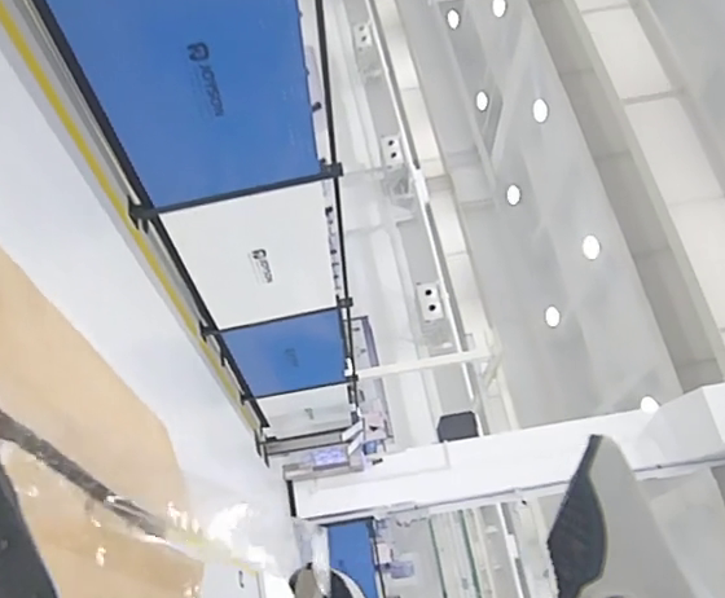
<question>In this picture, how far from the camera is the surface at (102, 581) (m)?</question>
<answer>roughly 0.325 metres</answer>
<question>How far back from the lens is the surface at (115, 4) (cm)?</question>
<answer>roughly 238.1 centimetres</answer>
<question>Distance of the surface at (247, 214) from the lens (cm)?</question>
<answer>roughly 348.8 centimetres</answer>
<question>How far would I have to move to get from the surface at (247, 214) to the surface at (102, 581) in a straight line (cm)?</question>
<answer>roughly 326.0 centimetres</answer>
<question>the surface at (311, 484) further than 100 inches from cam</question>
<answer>yes</answer>
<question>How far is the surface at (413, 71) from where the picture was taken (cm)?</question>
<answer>roughly 795.1 centimetres</answer>
